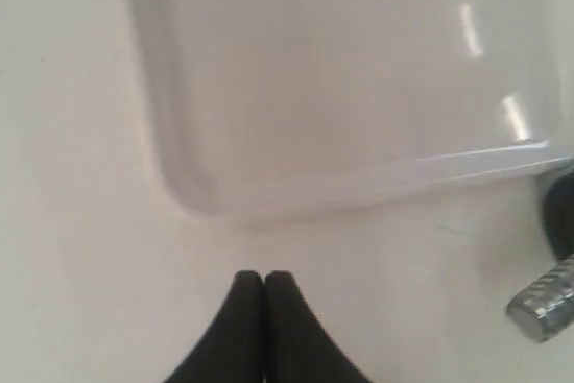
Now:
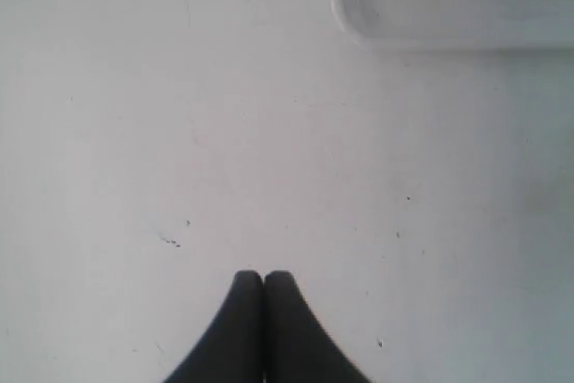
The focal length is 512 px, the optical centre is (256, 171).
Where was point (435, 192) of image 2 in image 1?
hidden
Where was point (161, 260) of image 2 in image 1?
out of view
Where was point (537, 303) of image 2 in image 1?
out of view
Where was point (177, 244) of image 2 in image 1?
out of view
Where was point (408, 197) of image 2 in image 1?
out of view
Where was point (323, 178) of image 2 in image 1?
out of view
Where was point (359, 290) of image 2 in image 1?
out of view
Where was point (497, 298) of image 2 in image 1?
out of view
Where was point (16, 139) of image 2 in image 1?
out of view
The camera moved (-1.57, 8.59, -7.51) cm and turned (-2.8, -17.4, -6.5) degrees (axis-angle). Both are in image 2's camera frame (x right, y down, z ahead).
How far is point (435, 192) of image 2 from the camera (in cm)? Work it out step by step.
In image 1: hidden, so can't triangulate
Depth ≈ 33.2 cm
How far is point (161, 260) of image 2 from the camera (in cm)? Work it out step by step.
In image 1: out of view, so can't triangulate
Depth ≈ 32.9 cm
